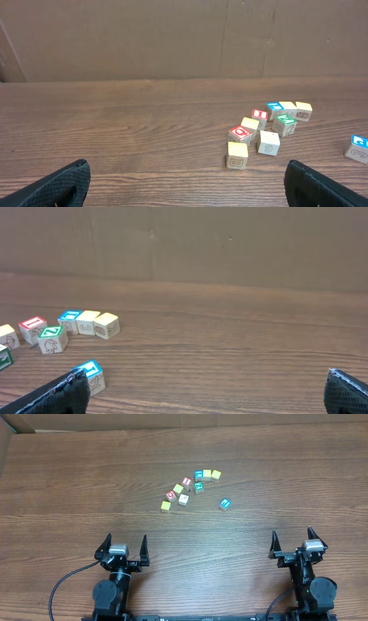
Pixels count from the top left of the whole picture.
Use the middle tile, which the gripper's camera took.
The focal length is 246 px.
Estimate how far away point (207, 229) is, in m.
0.58
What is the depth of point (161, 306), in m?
0.52
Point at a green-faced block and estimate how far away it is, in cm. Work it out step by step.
Location: (51, 339)
Edge pixels: (50, 326), (55, 353)
Size in pixels = √((55 - 50)² + (353 - 326)²) = 27 px
Actual size ≈ 4.2 cm
Depth = focal length · actual size / size in pixels = 246 · 4.2 / 27 = 38.3 cm
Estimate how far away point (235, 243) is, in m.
0.59
